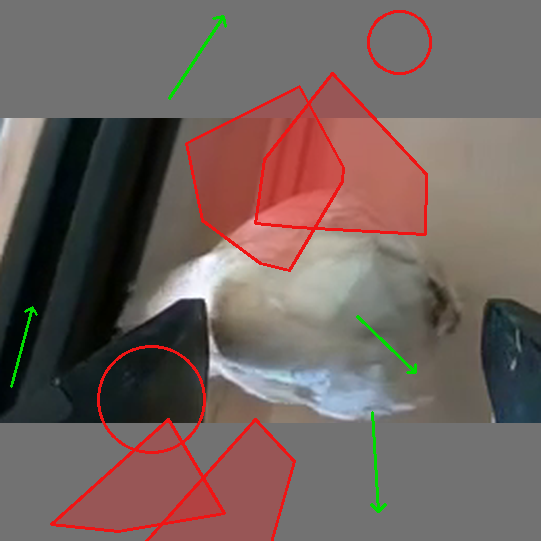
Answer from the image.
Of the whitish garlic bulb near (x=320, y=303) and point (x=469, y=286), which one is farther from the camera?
point (x=469, y=286)
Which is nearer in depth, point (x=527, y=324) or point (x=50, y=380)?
point (x=527, y=324)
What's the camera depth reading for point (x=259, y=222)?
11.7 centimetres
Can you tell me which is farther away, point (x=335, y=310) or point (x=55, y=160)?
point (x=55, y=160)
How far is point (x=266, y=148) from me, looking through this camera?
14.1 centimetres
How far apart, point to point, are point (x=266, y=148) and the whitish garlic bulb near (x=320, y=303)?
4.6 centimetres
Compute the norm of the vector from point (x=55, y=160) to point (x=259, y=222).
4.8 centimetres
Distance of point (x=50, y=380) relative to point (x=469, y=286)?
8.4 centimetres
